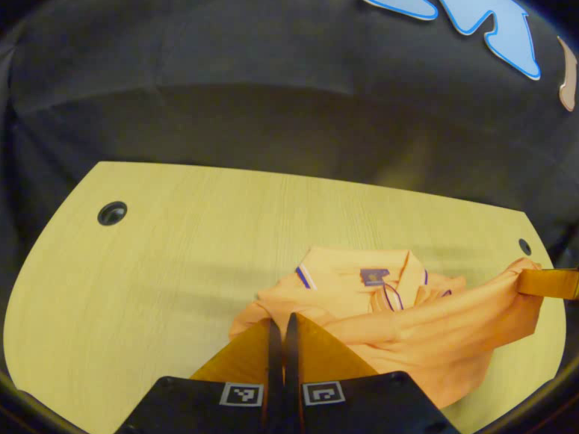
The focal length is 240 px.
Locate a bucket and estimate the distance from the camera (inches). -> This photo doesn't show any bucket.
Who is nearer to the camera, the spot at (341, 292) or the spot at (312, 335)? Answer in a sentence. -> From the camera's viewpoint, the closer of the spot at (341, 292) and the spot at (312, 335) is the spot at (312, 335).
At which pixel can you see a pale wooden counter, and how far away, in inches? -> (162, 275), 10.7 inches
